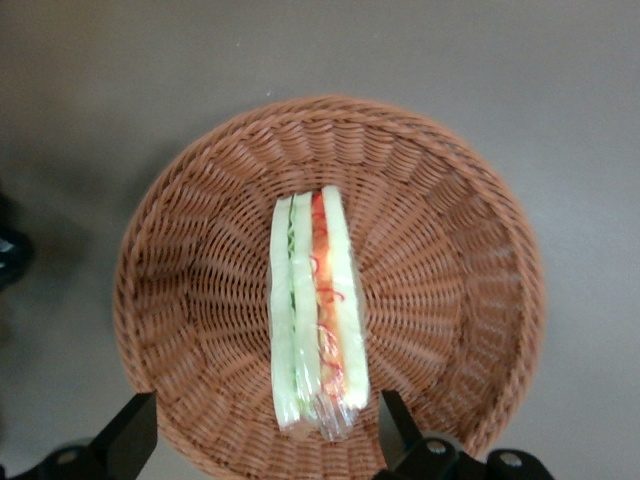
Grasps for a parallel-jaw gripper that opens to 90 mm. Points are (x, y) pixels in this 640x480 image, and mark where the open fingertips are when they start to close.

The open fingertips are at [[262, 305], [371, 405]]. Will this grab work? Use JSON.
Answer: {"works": false, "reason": "slips"}

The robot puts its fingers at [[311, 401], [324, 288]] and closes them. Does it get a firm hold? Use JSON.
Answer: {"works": false, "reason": "finger_hits_object"}

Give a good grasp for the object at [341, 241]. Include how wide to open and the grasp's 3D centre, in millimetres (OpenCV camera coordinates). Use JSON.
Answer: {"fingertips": [[258, 343], [378, 349]], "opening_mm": 67, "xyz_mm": [-3, 57, 217]}

